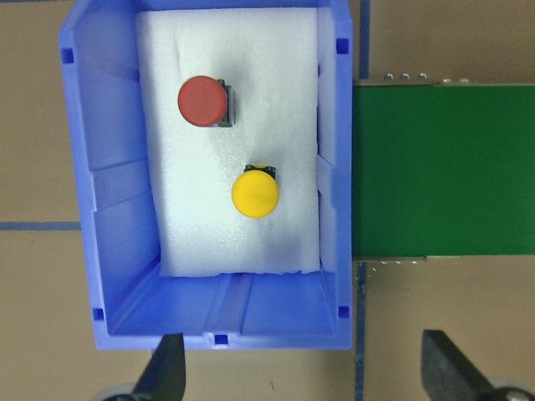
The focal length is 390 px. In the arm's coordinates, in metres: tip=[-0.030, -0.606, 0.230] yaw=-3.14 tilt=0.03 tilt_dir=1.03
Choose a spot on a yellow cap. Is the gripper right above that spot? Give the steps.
Yellow cap: at (255, 191)
Where the gripper would land: (287, 232)
Error right in the picture ≈ -0.026 m
Error up in the picture ≈ 0.045 m
Picture right, in the arm's axes = (cos(yaw), sin(yaw)) = (cos(-3.14), sin(-3.14)) = (-1.000, -0.002)
Picture up, in the arm's axes = (-sin(yaw), cos(yaw)) = (0.002, -1.000)
Move = error right × picture right + error up × picture up = -0.026 × (-1.000, -0.002) + 0.045 × (0.002, -1.000) = (0.026, -0.045) m
New position = tip + move = (-0.030, -0.606) + (0.026, -0.045) = (-0.004, -0.651) m
Distance to move = √(0.026² + (-0.045)²) = 0.052 m
Lined up (within 0.02 m)? 0.052 ≥ 0.02, so no
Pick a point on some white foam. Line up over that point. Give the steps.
White foam: at (261, 49)
Where the gripper would land: (287, 232)
Error right in the picture ≈ -0.021 m
Error up in the picture ≈ 0.165 m
Picture right, in the arm's axes = (cos(yaw), sin(yaw)) = (cos(-3.14), sin(-3.14)) = (-1.000, -0.002)
Picture up, in the arm's axes = (-sin(yaw), cos(yaw)) = (0.002, -1.000)
Move = error right × picture right + error up × picture up = -0.021 × (-1.000, -0.002) + 0.165 × (0.002, -1.000) = (0.021, -0.165) m
New position = tip + move = (-0.030, -0.606) + (0.021, -0.165) = (-0.009, -0.771) m
Distance to move = √(0.021² + (-0.165)²) = 0.166 m
Lined up to begin with (within 0.02 m)? 0.166 ≥ 0.02, so no
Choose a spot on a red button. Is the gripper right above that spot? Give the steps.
Red button: at (201, 95)
Where the gripper would land: (287, 232)
Error right in the picture ≈ -0.061 m
Error up in the picture ≈ 0.117 m
Picture right, in the arm's axes = (cos(yaw), sin(yaw)) = (cos(-3.14), sin(-3.14)) = (-1.000, -0.002)
Picture up, in the arm's axes = (-sin(yaw), cos(yaw)) = (0.002, -1.000)
Move = error right × picture right + error up × picture up = -0.061 × (-1.000, -0.002) + 0.117 × (0.002, -1.000) = (0.061, -0.117) m
New position = tip + move = (-0.030, -0.606) + (0.061, -0.117) = (0.031, -0.723) m
Distance to move = √(0.061² + (-0.117)²) = 0.132 m
Lined up (within 0.02 m)? 0.132 ≥ 0.02, so no
